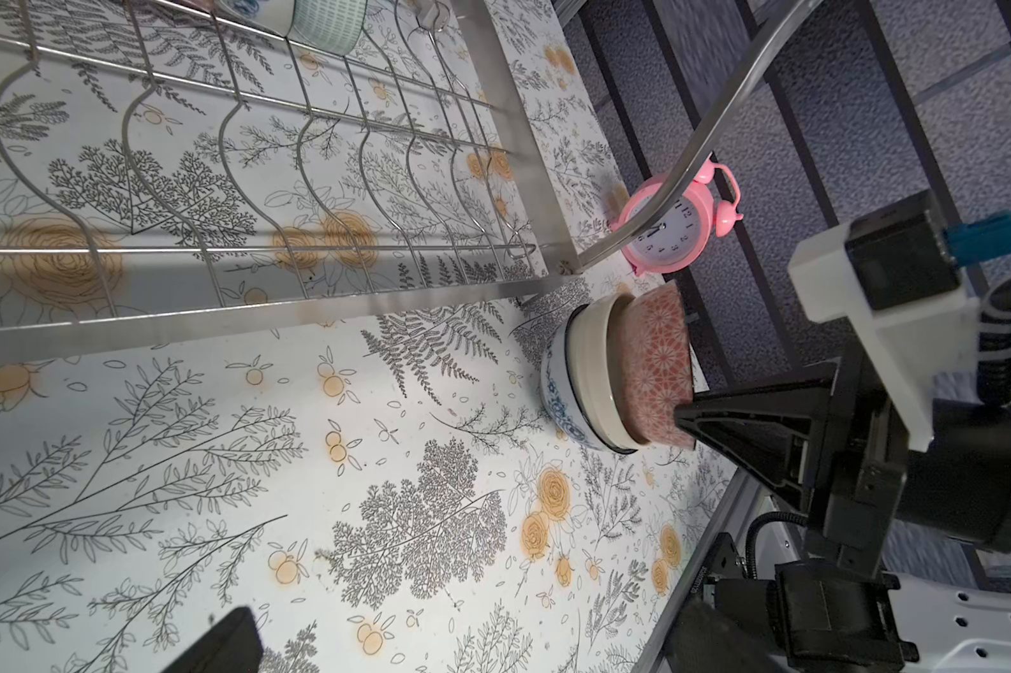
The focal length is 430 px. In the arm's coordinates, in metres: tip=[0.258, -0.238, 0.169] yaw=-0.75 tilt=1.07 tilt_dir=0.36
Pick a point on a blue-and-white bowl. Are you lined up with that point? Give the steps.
Blue-and-white bowl: pixel (562, 405)
Going straight down, the gripper lands at: (263, 608)
Gap right in the image ≈ 0.179 m
Gap up in the image ≈ 0.126 m
Image right, in the arm's axes = (cos(yaw), sin(yaw)) = (cos(-0.75), sin(-0.75)) = (0.732, -0.682)
Image up, in the arm's axes = (-sin(yaw), cos(yaw)) = (0.682, 0.732)
Move = gap right × image right + gap up × image up = 0.179 × (0.732, -0.682) + 0.126 × (0.682, 0.732) = (0.217, -0.030) m
New position = tip + move = (0.258, -0.238) + (0.217, -0.030) = (0.475, -0.268) m
Length of the move = √(0.217² + (-0.030)²) = 0.219 m
Lined up (within 0.02 m)? 0.219 ≥ 0.02, so no
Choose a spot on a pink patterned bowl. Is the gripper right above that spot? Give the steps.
Pink patterned bowl: pixel (656, 357)
Going straight down, the gripper lands at: (263, 608)
Gap right in the image ≈ 0.184 m
Gap up in the image ≈ 0.135 m
Image right, in the arm's axes = (cos(yaw), sin(yaw)) = (cos(-0.75), sin(-0.75)) = (0.732, -0.682)
Image up, in the arm's axes = (-sin(yaw), cos(yaw)) = (0.682, 0.732)
Move = gap right × image right + gap up × image up = 0.184 × (0.732, -0.682) + 0.135 × (0.682, 0.732) = (0.227, -0.027) m
New position = tip + move = (0.258, -0.238) + (0.227, -0.027) = (0.485, -0.265) m
Length of the move = √(0.227² + (-0.027)²) = 0.229 m
Lined up (within 0.02 m)? 0.229 ≥ 0.02, so no
